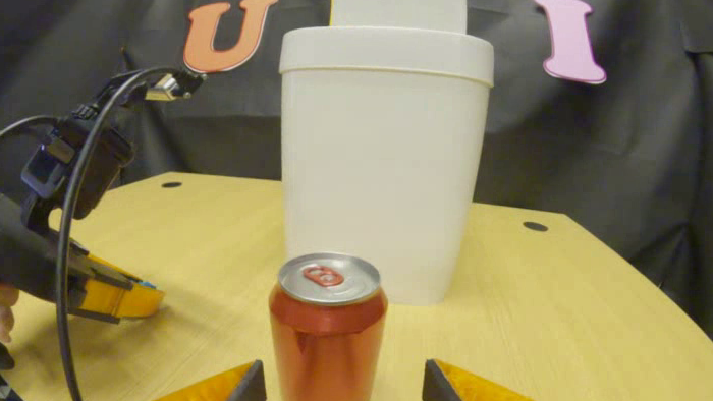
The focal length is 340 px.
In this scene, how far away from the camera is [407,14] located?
0.40 m

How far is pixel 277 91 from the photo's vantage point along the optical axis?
2.626 ft

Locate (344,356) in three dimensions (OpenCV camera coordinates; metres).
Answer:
(-0.006, 0.092, 0.151)

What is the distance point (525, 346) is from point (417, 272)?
0.464ft

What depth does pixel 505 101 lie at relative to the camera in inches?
26.98

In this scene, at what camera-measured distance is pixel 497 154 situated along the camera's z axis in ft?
2.39

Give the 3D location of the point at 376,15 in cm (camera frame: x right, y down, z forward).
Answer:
(3.0, -31.3, 40.9)

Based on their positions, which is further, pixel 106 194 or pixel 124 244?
pixel 106 194

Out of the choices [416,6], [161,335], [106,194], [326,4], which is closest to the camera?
[161,335]

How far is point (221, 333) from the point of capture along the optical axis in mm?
251

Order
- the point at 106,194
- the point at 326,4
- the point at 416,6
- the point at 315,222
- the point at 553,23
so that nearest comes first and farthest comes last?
the point at 315,222, the point at 416,6, the point at 553,23, the point at 106,194, the point at 326,4

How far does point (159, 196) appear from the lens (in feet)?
2.16

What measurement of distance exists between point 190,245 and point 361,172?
0.966 ft

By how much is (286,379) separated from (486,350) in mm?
185

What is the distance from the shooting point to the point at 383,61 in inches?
10.13

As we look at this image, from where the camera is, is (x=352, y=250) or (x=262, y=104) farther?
(x=262, y=104)

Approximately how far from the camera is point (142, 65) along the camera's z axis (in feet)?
2.72

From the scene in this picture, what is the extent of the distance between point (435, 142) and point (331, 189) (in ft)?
0.35

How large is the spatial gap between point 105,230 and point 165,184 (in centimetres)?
33.7

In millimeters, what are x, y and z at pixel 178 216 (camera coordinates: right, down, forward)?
(-329, 27, 539)

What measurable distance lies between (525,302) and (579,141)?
567 millimetres

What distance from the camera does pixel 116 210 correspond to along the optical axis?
556 millimetres

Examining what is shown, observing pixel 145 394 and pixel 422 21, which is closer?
pixel 145 394
